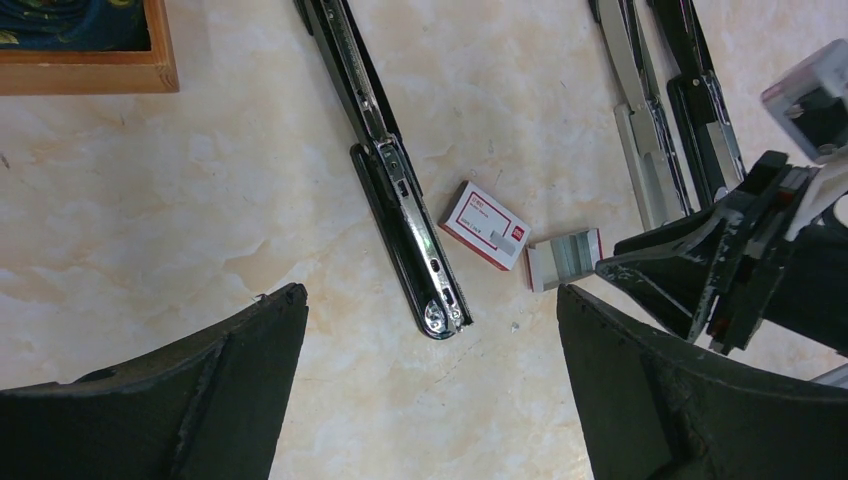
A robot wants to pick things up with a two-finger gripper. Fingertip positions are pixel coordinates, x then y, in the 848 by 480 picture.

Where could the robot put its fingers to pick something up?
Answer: [[464, 262], [502, 193]]

